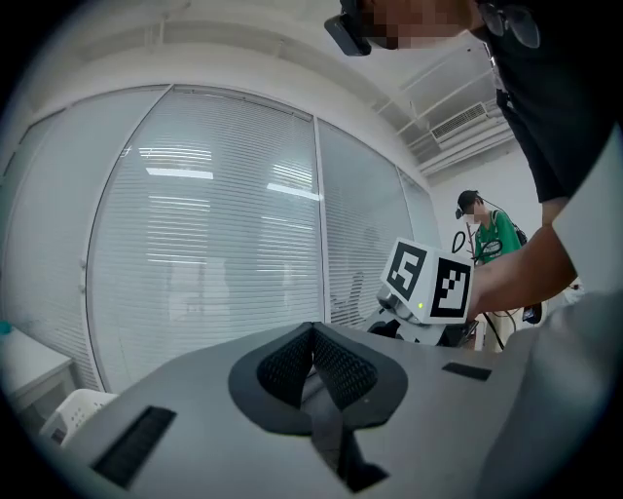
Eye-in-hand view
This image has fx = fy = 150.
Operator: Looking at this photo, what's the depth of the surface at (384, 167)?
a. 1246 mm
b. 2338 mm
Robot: a
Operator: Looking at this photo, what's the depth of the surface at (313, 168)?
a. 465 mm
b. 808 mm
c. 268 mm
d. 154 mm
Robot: b
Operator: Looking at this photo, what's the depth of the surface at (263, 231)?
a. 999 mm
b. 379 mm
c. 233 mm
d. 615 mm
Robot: d
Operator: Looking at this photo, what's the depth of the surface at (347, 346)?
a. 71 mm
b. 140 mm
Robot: a
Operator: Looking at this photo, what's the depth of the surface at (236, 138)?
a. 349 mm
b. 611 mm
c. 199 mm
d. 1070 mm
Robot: b
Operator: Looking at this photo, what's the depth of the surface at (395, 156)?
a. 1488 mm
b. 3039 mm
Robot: a
